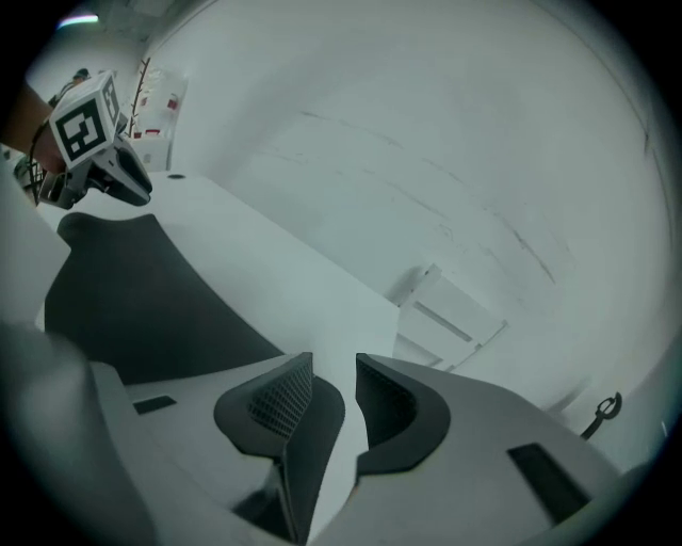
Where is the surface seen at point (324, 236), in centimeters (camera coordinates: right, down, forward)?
(-5.2, -11.9, 51.4)

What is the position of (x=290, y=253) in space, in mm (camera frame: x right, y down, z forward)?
(-98, -39, 307)

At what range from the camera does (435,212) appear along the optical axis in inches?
15.06

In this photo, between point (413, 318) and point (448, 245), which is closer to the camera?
point (448, 245)

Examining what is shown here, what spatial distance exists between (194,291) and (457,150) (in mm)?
596

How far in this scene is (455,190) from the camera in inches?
13.43

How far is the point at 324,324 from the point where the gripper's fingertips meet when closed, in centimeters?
10.9

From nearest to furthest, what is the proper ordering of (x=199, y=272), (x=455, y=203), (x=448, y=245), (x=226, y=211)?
(x=199, y=272), (x=226, y=211), (x=455, y=203), (x=448, y=245)

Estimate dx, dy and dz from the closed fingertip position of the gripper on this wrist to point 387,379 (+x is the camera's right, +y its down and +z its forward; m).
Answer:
(0.031, 0.001, -0.035)

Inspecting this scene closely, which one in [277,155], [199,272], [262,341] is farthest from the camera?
[277,155]

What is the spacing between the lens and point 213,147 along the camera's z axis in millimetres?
508

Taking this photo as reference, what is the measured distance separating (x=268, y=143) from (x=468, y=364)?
1.082 m

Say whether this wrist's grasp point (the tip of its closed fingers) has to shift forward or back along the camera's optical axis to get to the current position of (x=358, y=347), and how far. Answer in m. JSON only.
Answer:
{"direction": "forward", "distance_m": 0.101}

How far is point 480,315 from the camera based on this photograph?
387 millimetres

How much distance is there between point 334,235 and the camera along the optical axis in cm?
50.2

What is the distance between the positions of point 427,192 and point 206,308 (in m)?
0.507

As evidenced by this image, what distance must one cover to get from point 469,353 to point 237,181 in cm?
109.8

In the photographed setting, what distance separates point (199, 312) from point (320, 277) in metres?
0.193

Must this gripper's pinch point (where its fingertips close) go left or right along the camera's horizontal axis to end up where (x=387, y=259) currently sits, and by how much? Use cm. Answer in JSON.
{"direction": "right", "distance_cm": 15.1}

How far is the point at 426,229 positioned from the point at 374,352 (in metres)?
0.360

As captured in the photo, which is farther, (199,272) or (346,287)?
(346,287)

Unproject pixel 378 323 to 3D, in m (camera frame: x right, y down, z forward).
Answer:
(0.065, 0.086, 0.260)

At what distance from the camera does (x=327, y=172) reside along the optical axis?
1.413ft

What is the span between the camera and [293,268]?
0.912 ft

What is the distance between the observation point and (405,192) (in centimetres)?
38.9

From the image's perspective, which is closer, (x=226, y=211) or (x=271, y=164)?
(x=226, y=211)

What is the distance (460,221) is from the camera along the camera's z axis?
36.6 centimetres
